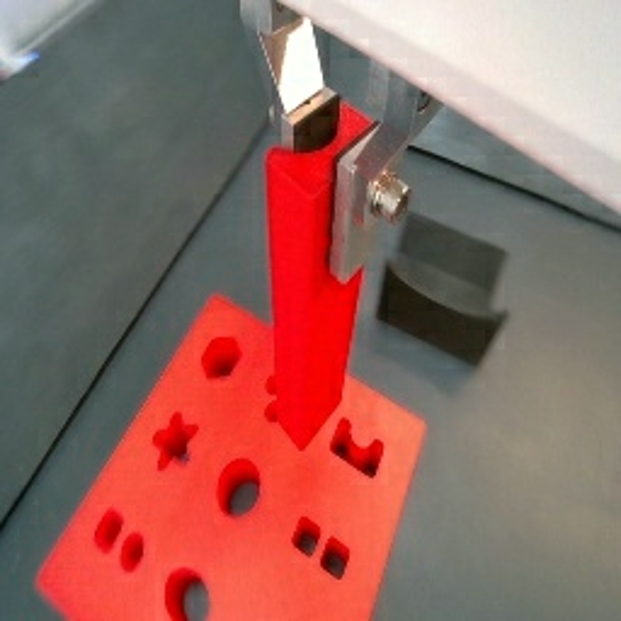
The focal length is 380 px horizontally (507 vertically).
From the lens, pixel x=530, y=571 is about three hundred twenty-four millimetres away.
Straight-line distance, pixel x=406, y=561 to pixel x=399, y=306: one hundred eighty-five millimetres.
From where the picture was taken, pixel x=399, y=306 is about four hundred six millimetres away.
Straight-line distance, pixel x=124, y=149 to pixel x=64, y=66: seventy-five millimetres.
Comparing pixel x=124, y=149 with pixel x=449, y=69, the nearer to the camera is pixel x=449, y=69.
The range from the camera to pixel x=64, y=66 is three hundred forty-five millimetres.
